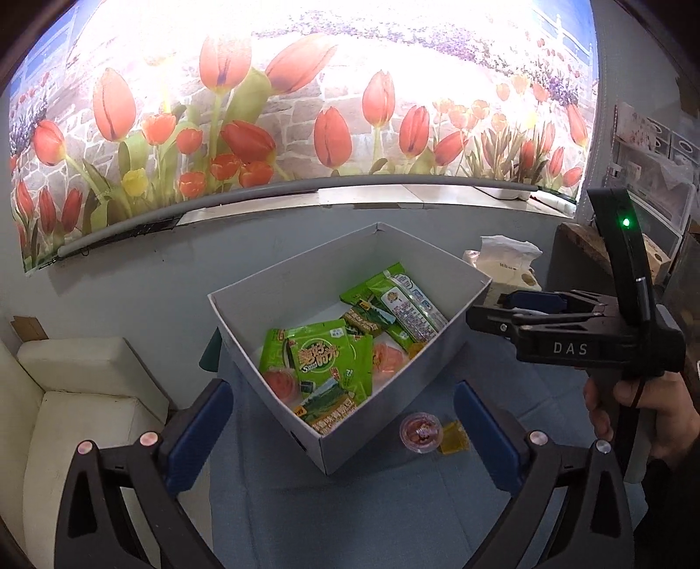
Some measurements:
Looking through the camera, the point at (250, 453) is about 25.5 cm away.
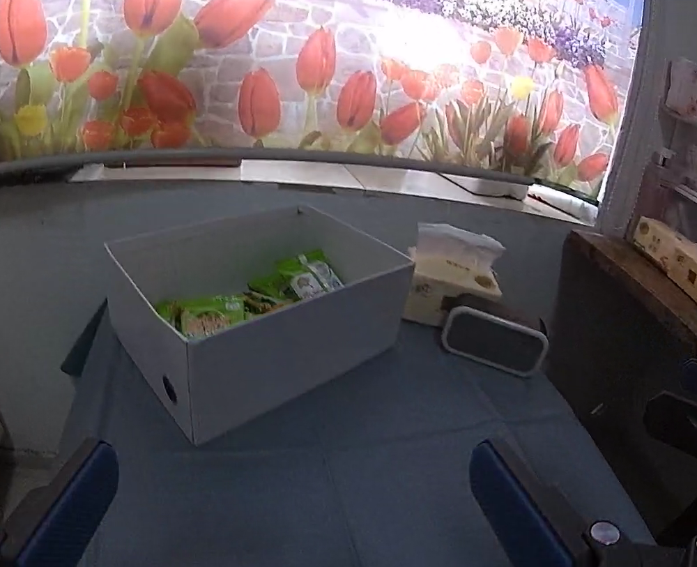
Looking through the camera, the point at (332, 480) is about 34.8 cm away.
